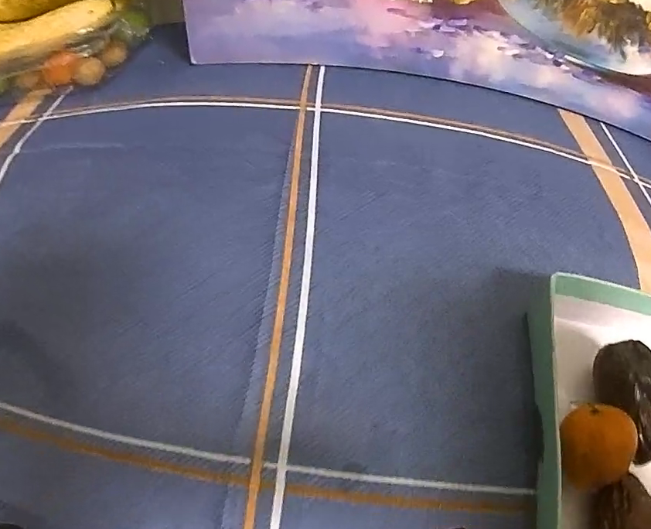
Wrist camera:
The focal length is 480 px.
The picture puts the spot at (11, 320) at a depth of 7.7 inches.
From the look of it, the spot at (419, 1) is 12.2 inches from the camera.
The picture puts the spot at (3, 331) at a depth of 7.5 inches.
Between the spot at (132, 58) and the spot at (21, 464), the one that comes first in depth is the spot at (21, 464).
Between the spot at (463, 514) and the spot at (261, 272), the one that lies farther from the camera is the spot at (261, 272).
Taking depth into account, the spot at (21, 464) and the spot at (132, 58) are 13.3 inches apart.
